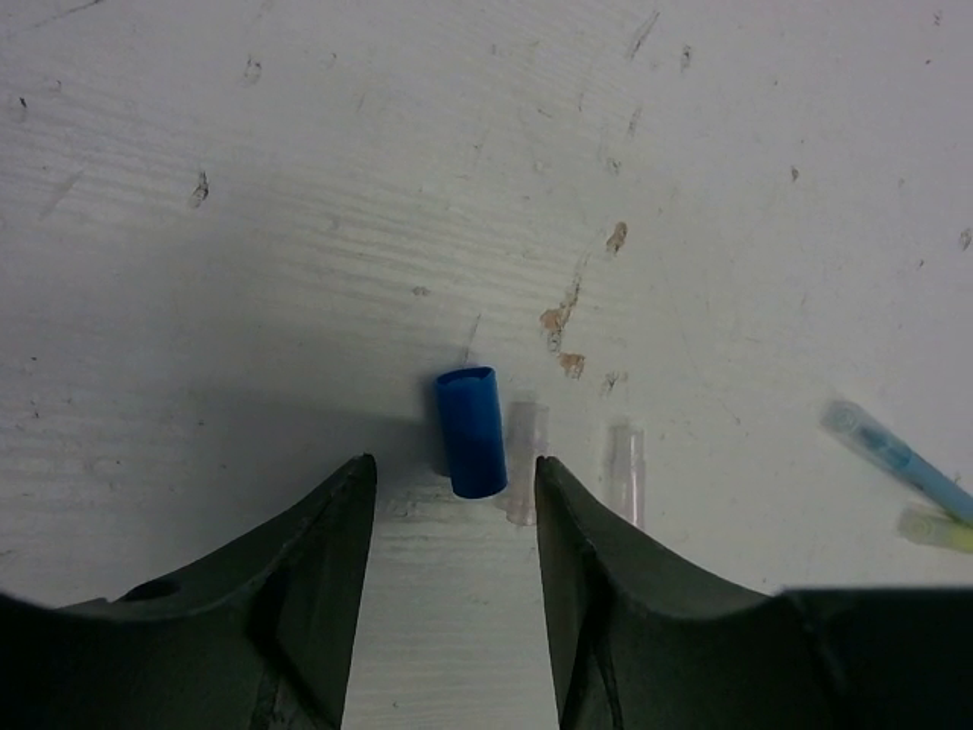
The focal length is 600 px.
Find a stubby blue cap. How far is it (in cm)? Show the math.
Pixel: (467, 399)
Opposite edges: (463, 370), (481, 496)
Apparent span = sqrt((481 - 463)^2 + (496 - 370)^2) = 127 px
Physical span: about 3.3 cm
Distance = focal length * physical span / apparent span = 600 * 3.3 / 127 = 15.6 cm
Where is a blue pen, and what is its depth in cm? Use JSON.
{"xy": [846, 418], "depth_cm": 22.1}
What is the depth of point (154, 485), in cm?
13.3
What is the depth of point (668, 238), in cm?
17.5
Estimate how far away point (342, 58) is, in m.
0.132
